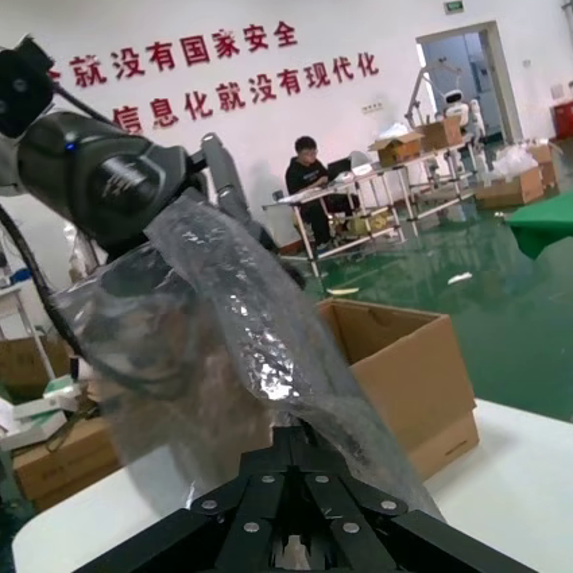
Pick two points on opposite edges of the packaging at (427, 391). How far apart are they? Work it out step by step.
Physical size ≈ 20.9 cm
Opposite edges: (378, 304), (462, 453)
Apparent size = √((462 − 378)² + (453 − 304)²) = 171 px
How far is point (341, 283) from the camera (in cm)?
419.3
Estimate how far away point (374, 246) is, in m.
4.987
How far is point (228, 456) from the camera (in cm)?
19.4
